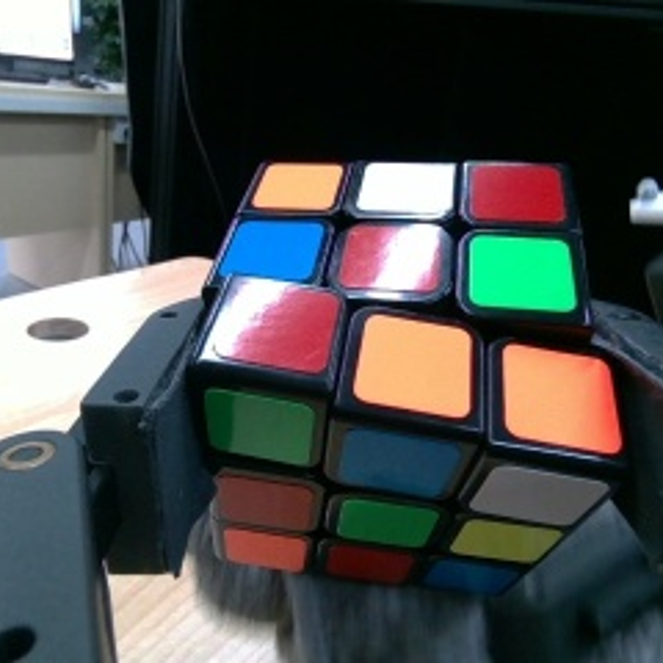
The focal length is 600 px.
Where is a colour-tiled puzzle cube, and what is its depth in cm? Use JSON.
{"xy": [401, 388], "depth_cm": 8.2}
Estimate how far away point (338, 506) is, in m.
0.097
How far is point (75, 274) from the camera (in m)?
2.000
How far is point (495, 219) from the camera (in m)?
0.100
